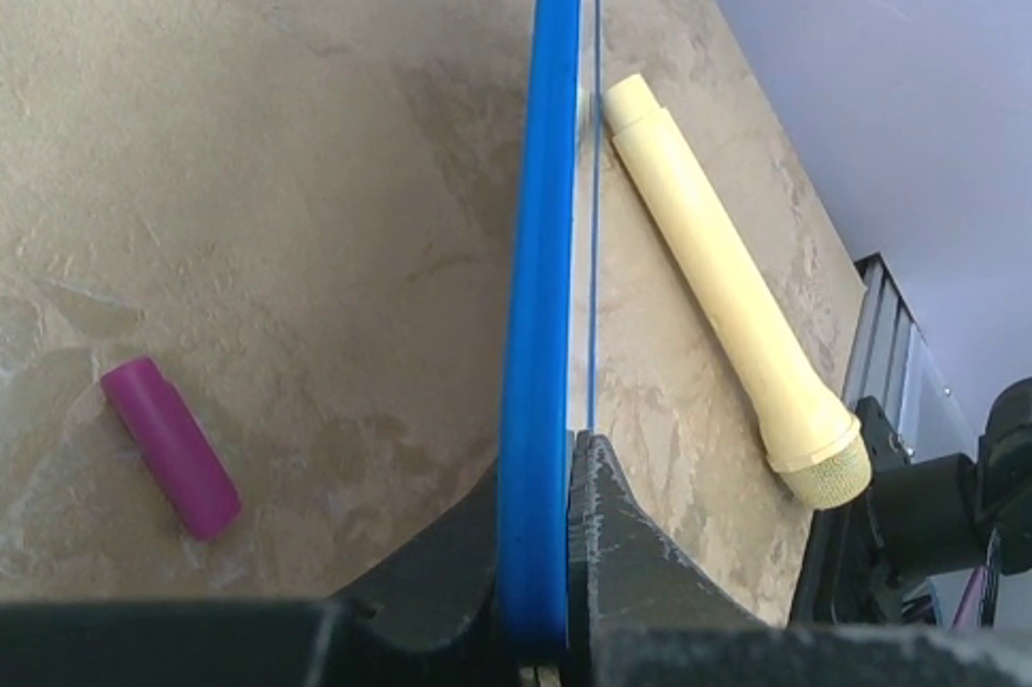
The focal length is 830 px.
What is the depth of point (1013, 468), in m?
0.407
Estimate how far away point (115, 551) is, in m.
0.170
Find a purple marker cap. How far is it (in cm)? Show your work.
Pixel: (173, 447)
Edge pixels: (123, 364), (224, 529)
Size in the image = sqrt((224 - 123)**2 + (529 - 364)**2) = 193 px
Physical size ~ 4.2 cm
Distance = focal length * physical size / size in the image = 830 * 4.2 / 193 = 18.1 cm
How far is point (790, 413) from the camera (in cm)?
40.1
